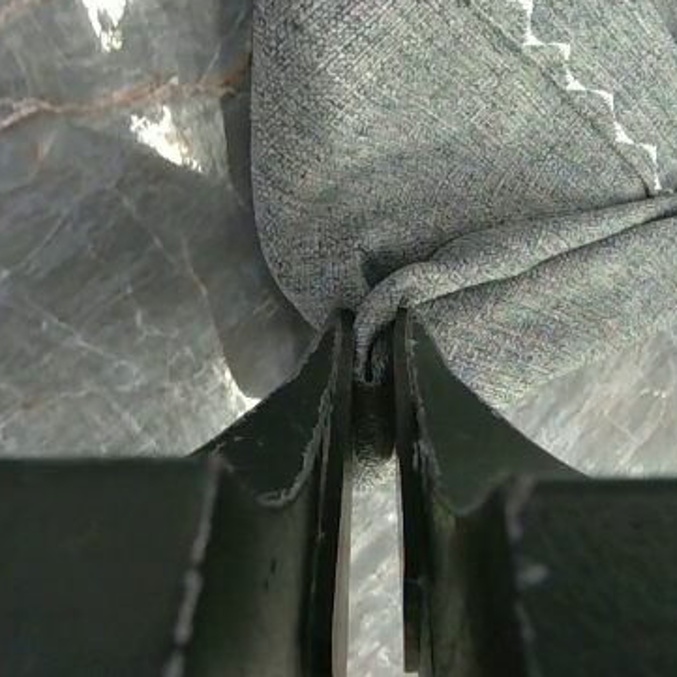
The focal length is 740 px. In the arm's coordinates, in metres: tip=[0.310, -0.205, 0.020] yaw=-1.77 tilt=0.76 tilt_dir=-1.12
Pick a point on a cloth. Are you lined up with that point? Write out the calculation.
Cloth: pixel (580, 25)
Going straight down, the gripper lands at: (336, 298)
Offset right in the image: about 0.060 m
Offset up in the image: about 0.053 m
Image right, in the arm's axes = (cos(yaw), sin(yaw)) = (cos(-1.77), sin(-1.77)) = (-0.198, -0.980)
Image up, in the arm's axes = (-sin(yaw), cos(yaw)) = (0.980, -0.198)
Move = offset right * image right + offset up * image up = 0.060 * (-0.198, -0.980) + 0.053 * (0.980, -0.198) = (0.040, -0.069) m
Target = tip + move = (0.310, -0.205) + (0.040, -0.069) = (0.350, -0.274) m
Distance to move = sqrt(0.040^2 + (-0.069)^2) = 0.080 m
Lined up (within 0.02 m)? 0.080 >= 0.02, so no
